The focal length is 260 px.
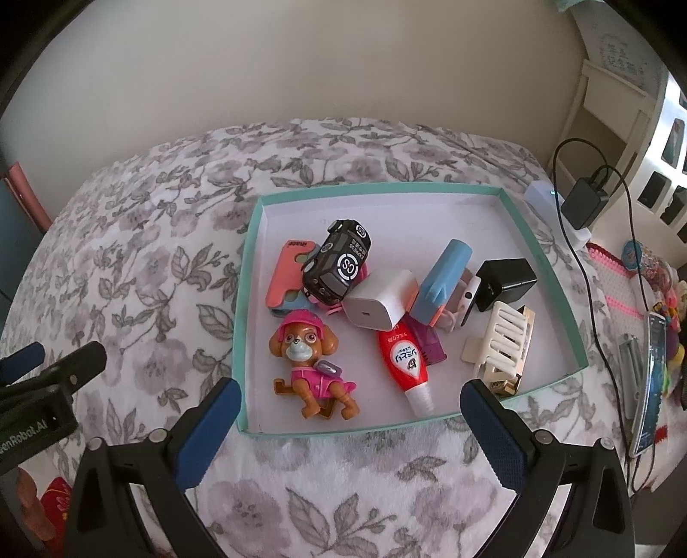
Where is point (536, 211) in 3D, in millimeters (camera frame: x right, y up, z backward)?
(268, 129, -291)

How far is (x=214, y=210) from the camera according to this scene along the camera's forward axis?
0.29 m

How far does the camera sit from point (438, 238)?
258mm

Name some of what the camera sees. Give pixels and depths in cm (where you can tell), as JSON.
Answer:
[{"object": "black adapter", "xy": [507, 283], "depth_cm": 18.2}, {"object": "teal-rimmed white tray", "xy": [248, 241], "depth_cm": 22.7}, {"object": "phone", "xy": [649, 382]}, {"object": "coral case", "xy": [286, 275], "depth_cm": 21.5}, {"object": "black plug", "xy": [580, 202]}, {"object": "cream hair clip", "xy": [503, 344], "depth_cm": 15.5}]

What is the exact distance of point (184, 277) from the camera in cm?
24.7

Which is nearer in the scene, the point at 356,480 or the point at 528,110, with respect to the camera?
the point at 356,480

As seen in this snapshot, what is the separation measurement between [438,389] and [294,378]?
0.11m

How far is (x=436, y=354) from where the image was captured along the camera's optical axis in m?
0.19

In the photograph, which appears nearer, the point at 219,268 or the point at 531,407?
the point at 531,407

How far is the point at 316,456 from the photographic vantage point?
16.6cm

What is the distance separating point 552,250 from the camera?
0.843ft

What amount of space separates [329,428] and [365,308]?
0.297 feet

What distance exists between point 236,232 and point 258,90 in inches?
15.26

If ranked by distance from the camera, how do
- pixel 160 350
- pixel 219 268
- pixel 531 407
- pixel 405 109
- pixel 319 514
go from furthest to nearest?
pixel 405 109
pixel 219 268
pixel 160 350
pixel 531 407
pixel 319 514

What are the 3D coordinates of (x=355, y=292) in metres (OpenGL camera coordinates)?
(0.005, 0.007, -0.184)

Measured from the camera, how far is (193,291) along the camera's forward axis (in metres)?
0.24

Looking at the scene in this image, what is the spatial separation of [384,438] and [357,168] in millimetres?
310

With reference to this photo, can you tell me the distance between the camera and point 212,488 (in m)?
0.15
